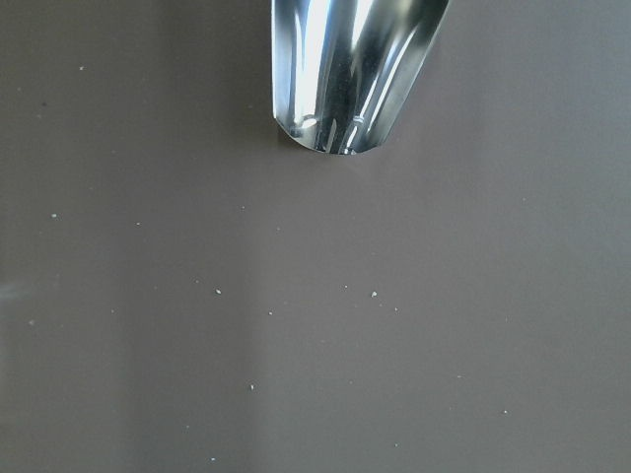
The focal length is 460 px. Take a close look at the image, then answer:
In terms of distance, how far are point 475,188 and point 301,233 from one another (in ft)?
0.378

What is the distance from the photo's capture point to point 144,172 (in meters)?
0.293

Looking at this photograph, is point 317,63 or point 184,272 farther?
point 184,272

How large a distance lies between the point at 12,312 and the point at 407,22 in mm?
311

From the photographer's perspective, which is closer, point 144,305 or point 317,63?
point 317,63

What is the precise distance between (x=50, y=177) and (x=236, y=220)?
12.3cm

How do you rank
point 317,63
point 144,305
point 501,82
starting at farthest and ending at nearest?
point 144,305 > point 501,82 > point 317,63

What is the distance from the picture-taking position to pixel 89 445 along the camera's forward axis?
0.316 metres

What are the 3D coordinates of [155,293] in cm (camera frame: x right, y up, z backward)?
(-10.7, -3.9, -30.2)

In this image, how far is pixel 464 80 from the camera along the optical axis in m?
0.283

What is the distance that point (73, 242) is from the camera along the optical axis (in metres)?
0.299

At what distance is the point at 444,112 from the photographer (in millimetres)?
286

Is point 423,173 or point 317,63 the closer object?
point 317,63

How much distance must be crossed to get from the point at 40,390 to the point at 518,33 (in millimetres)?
390

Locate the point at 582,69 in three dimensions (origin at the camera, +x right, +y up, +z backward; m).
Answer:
(0.164, 0.103, -0.281)

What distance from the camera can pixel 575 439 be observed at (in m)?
0.309

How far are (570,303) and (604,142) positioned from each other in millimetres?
105

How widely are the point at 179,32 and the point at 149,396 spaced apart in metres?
0.240

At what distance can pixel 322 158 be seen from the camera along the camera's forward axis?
29.1 centimetres

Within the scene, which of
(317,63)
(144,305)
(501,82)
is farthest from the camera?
(144,305)

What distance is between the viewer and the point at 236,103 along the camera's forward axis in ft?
0.944

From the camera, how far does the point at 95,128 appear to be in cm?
29.1

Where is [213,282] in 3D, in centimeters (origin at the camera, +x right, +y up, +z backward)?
(-6.8, -3.1, -30.1)
